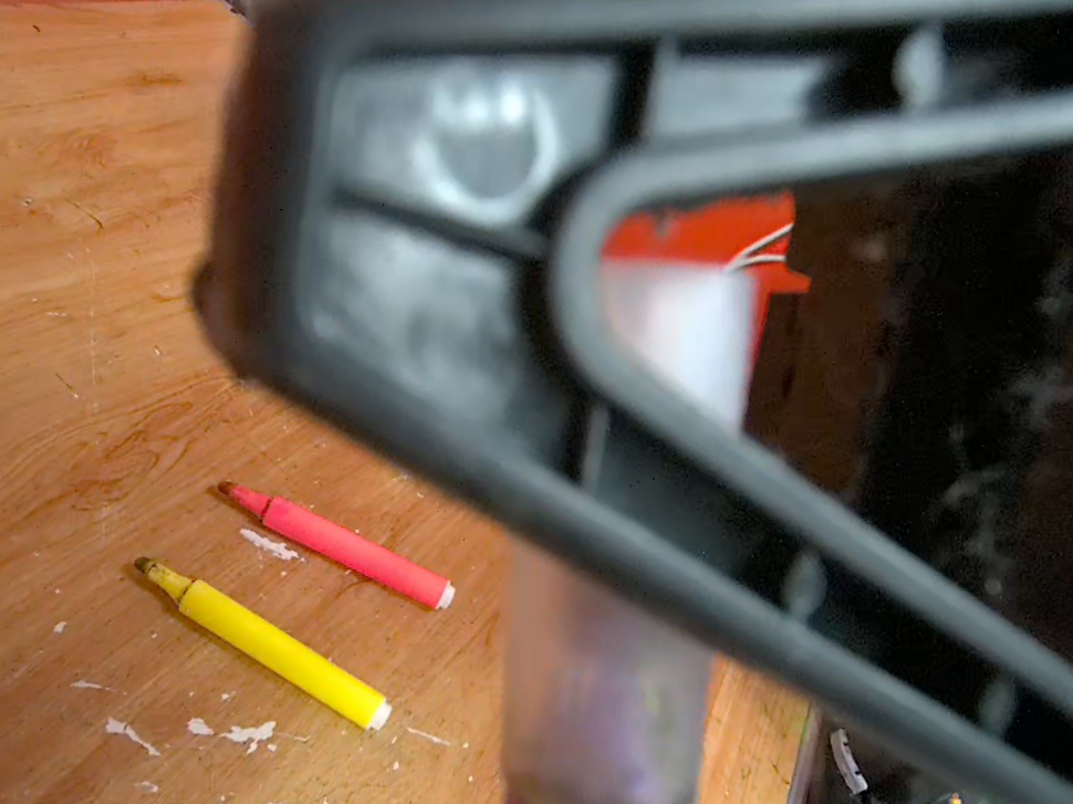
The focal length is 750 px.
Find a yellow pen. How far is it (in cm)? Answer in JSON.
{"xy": [204, 604], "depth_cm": 31.8}
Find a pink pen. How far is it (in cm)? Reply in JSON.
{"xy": [285, 517], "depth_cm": 36.3}
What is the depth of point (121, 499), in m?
0.341
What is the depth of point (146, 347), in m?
0.399
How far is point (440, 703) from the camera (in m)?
0.355
